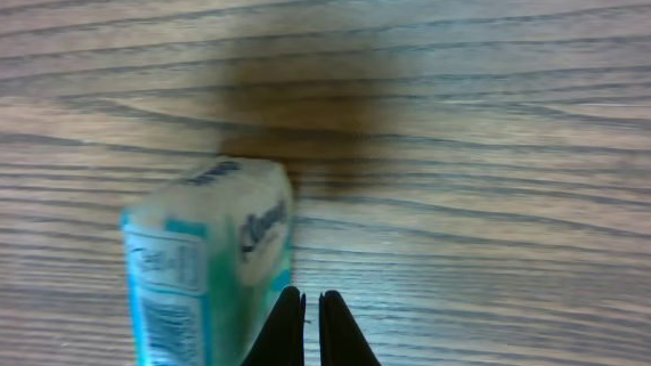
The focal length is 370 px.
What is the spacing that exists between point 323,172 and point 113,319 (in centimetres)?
10.1

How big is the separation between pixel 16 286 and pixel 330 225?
0.407 feet

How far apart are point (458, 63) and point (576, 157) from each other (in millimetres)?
48

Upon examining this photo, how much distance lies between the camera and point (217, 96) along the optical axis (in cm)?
11.6

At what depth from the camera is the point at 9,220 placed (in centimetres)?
13.3

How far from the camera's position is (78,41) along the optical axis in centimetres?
11.4

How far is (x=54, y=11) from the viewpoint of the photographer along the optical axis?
111mm

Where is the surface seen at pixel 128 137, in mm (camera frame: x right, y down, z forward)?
(-66, -15, 122)

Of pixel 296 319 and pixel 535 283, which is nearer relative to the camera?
pixel 296 319

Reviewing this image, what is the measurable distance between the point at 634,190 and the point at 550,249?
0.102 ft

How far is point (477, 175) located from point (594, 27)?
53mm

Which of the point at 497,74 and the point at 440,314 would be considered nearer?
the point at 497,74

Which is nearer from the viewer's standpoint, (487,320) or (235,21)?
(235,21)

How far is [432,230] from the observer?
0.412 ft

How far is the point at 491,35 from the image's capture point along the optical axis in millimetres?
107

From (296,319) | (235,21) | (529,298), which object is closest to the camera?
(296,319)

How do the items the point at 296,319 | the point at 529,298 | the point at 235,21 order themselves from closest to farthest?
the point at 296,319
the point at 235,21
the point at 529,298

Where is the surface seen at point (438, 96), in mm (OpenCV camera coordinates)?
(35, -27, 113)

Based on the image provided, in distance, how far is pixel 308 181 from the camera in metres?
0.12

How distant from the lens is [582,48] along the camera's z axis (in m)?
0.11

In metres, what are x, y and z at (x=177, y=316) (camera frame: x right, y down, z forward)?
(-0.031, 0.028, 0.078)

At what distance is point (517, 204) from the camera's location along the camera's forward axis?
0.12 meters

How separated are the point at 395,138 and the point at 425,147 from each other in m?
0.01
